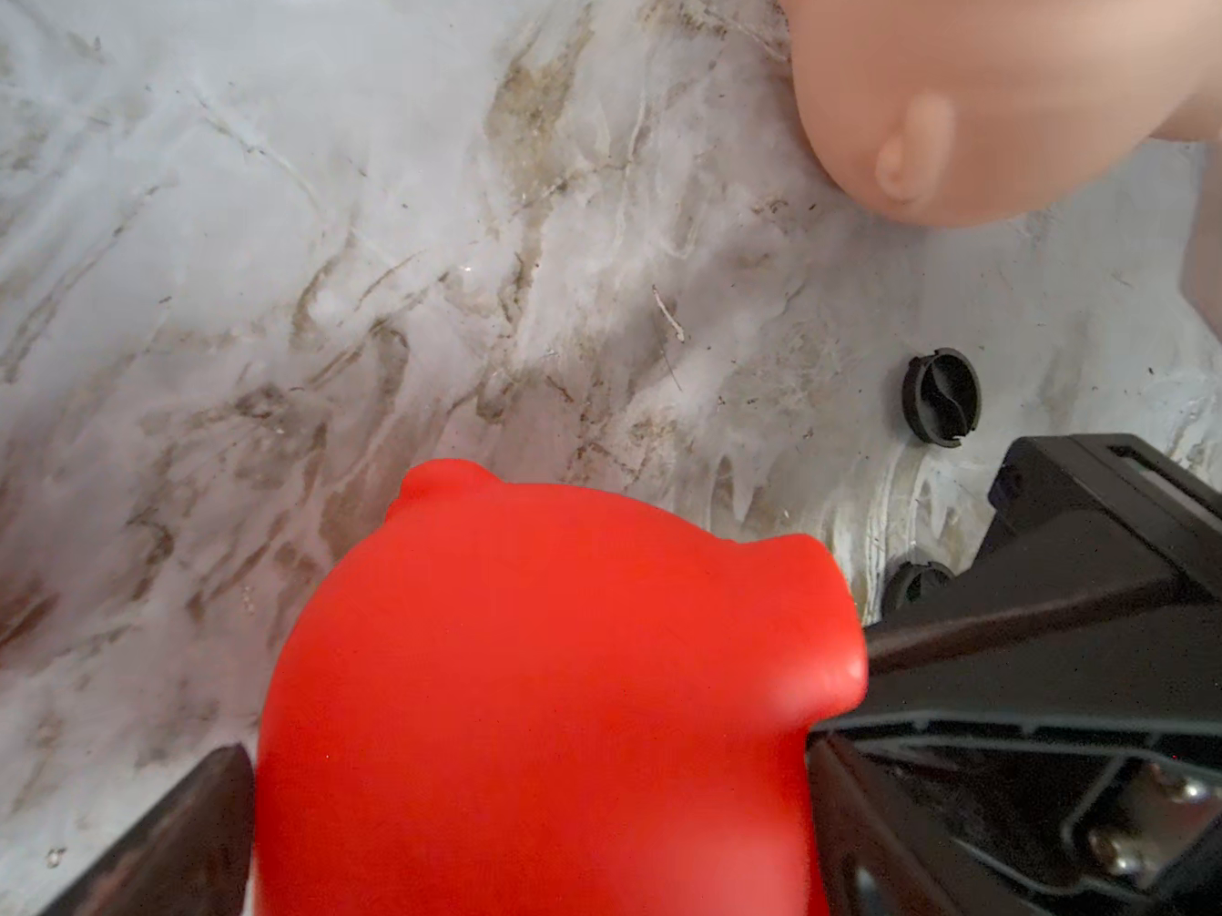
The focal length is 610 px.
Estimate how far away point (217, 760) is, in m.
0.089
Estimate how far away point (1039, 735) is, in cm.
9.9
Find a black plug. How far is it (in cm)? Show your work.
Location: (941, 394)
Endpoints: (940, 349), (940, 447)
Size in pixels = 447 - 349 = 98 px
Real size: about 3.5 cm
Depth = focal length * real size / size in pixels = 610 * 3.5 / 98 = 21.8 cm
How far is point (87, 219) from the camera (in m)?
0.143
